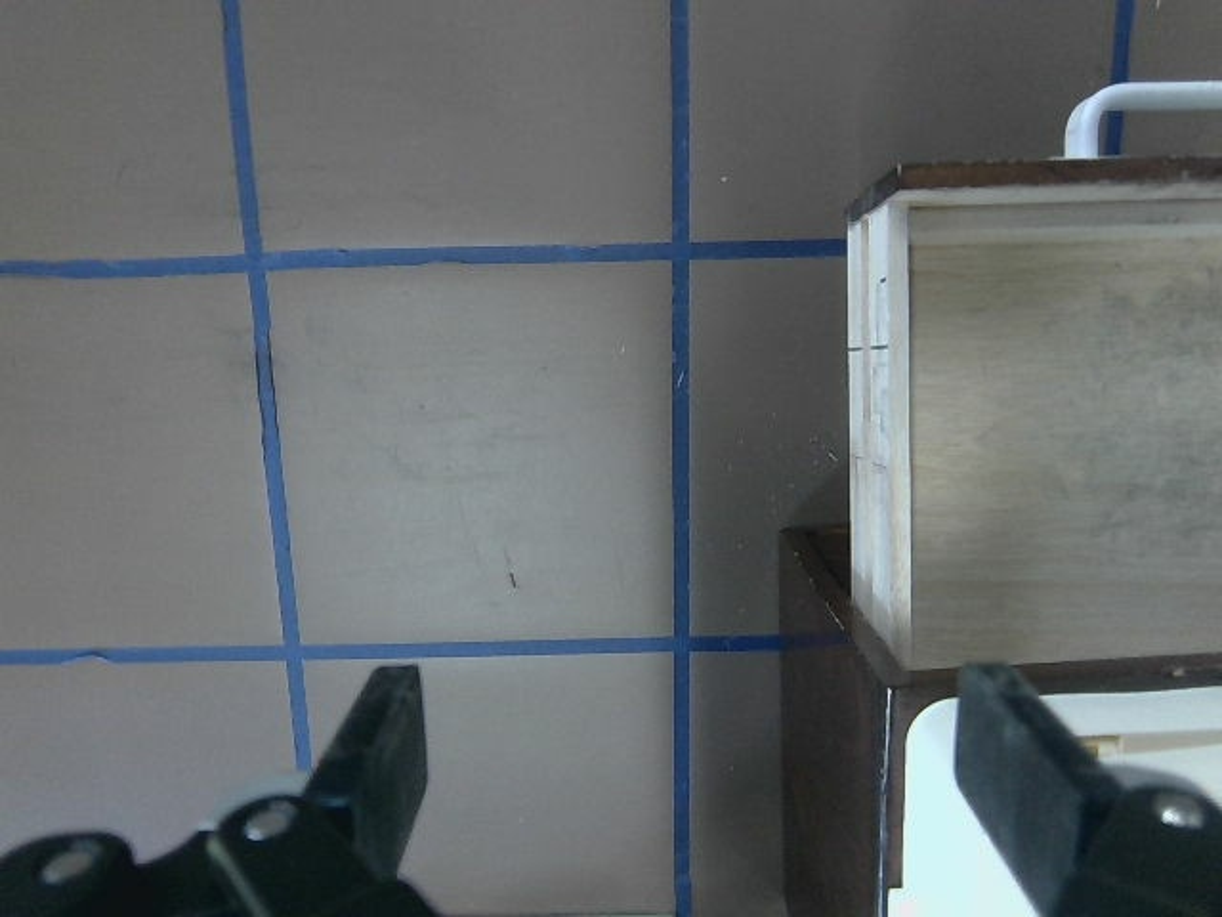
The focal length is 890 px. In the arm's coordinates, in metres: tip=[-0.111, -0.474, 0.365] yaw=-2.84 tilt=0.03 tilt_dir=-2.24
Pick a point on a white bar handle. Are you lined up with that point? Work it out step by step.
White bar handle: at (1127, 96)
Going straight down, the gripper lands at: (646, 404)
Gap right in the image ≈ 0.188 m
Gap up in the image ≈ 0.137 m
Image right, in the arm's axes = (cos(yaw), sin(yaw)) = (cos(-2.84), sin(-2.84)) = (-0.955, -0.297)
Image up, in the arm's axes = (-sin(yaw), cos(yaw)) = (0.297, -0.955)
Move = gap right × image right + gap up × image up = 0.188 × (-0.955, -0.297) + 0.137 × (0.297, -0.955) = (-0.139, -0.187) m
Target = tip + move = (-0.111, -0.474) + (-0.139, -0.187) = (-0.250, -0.661) m
Length of the move = √((-0.139)² + (-0.187)²) = 0.233 m
Lined up (within 0.02 m)? 0.233 ≥ 0.02, so no
